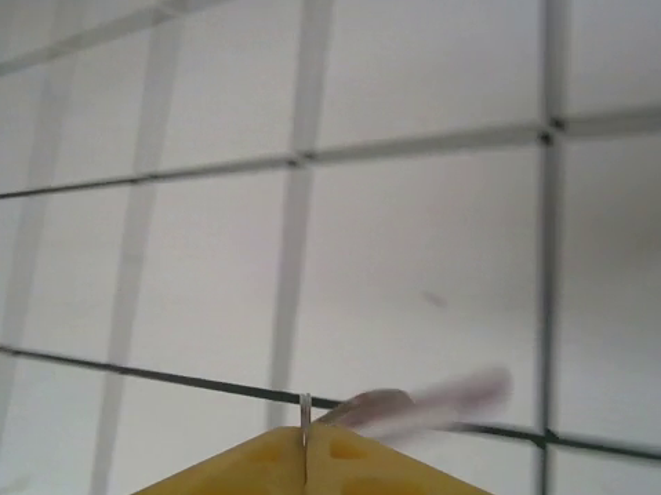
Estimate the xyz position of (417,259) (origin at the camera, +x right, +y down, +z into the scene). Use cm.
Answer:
(3.1, 0.5, 20.2)

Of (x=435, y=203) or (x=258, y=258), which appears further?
(x=258, y=258)

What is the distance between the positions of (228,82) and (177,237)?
81mm

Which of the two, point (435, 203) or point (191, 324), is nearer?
point (435, 203)

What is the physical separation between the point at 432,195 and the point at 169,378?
0.477 feet

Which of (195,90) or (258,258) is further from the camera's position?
(195,90)

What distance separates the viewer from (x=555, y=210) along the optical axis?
0.182m

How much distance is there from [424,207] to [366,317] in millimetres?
46

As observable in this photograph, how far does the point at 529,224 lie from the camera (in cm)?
18.5

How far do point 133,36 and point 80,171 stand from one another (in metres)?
0.086

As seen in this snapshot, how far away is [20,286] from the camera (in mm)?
321

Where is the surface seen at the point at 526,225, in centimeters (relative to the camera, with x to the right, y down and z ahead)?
(6.5, -0.7, 18.6)

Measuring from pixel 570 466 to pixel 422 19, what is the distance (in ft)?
0.557

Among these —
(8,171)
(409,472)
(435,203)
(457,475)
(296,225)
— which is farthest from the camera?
(8,171)

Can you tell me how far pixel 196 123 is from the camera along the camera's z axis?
0.273 metres

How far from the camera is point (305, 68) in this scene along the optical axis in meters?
0.246

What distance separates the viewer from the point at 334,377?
0.208m

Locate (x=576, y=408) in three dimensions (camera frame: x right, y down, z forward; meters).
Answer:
(0.074, 0.049, 0.167)

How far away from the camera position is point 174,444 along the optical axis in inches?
9.38

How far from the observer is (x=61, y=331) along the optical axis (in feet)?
0.962

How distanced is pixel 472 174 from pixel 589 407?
0.085 m

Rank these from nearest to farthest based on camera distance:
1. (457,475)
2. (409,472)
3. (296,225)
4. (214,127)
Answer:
(409,472), (457,475), (296,225), (214,127)

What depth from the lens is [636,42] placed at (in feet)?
0.595
